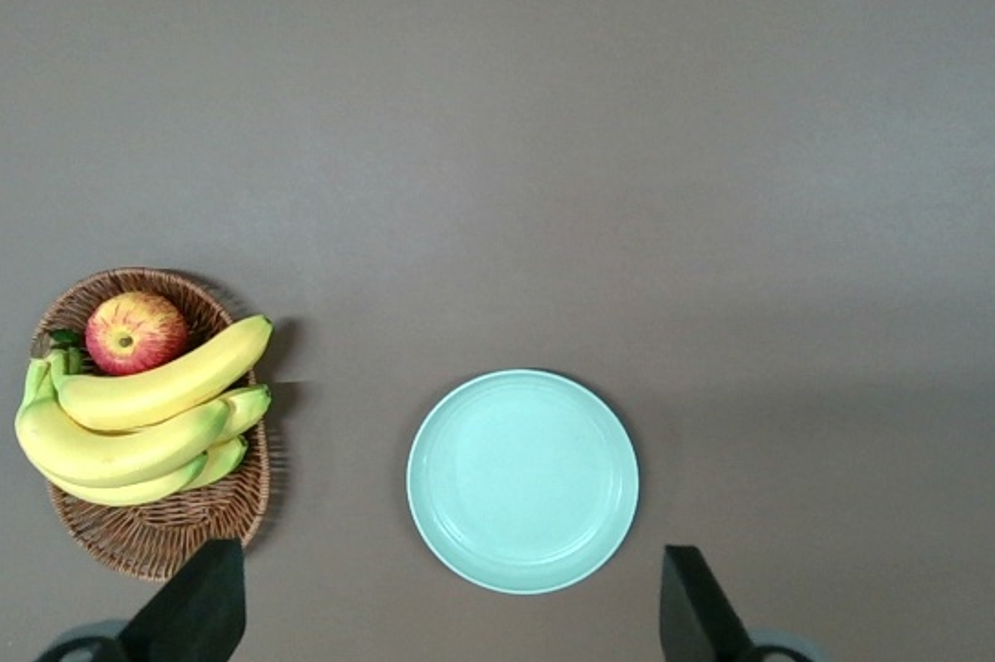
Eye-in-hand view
[request] xyz of the apple relative to the camera, in cm, axes x right, y up, z backward.
[reply] (-29.1, -1.2, -56.8)
